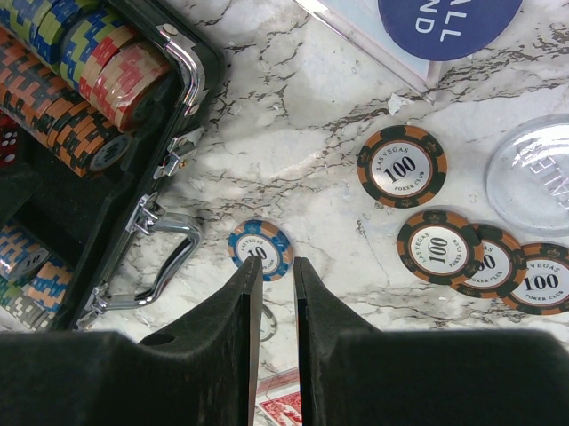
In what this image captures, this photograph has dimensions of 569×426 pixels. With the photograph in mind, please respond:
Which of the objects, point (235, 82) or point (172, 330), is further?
point (235, 82)

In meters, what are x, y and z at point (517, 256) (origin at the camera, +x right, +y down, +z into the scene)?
(0.105, 0.019, 0.170)

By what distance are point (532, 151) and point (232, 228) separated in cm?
16.0

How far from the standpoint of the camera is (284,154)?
197 mm

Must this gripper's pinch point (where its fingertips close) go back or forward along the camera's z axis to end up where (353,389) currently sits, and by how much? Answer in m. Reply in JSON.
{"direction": "back", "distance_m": 0.117}

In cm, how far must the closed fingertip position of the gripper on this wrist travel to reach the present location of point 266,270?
8.5

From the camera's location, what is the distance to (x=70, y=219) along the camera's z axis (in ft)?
0.926

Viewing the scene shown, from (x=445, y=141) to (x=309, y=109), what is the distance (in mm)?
62

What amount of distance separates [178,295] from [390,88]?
21.2 cm

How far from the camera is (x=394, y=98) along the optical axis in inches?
6.45

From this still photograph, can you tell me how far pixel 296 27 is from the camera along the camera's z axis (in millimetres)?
165

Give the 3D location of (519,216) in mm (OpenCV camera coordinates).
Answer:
(103, 2, 165)

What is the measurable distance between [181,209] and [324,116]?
11.4cm

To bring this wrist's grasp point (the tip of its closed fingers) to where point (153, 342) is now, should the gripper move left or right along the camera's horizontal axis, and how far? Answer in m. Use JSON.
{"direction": "left", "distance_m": 0.022}

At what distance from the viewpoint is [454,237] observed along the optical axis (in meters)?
0.177

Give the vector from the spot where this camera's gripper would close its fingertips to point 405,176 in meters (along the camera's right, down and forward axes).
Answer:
(0.057, -0.037, 0.027)

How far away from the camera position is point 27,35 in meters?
0.162

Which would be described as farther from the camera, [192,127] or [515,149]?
[192,127]

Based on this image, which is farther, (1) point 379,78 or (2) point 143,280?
(2) point 143,280

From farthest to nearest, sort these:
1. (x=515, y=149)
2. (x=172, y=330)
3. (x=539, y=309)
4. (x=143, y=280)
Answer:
(x=143, y=280), (x=539, y=309), (x=515, y=149), (x=172, y=330)

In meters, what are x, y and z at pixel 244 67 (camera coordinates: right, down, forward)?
(-0.019, -0.069, 0.183)

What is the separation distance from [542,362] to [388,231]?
0.167 meters

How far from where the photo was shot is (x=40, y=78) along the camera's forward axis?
18.4cm

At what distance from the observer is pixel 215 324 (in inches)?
3.24

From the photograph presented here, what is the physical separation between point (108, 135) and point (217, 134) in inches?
2.08

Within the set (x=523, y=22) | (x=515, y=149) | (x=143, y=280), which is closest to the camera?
(x=523, y=22)

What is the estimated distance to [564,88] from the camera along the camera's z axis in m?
0.139
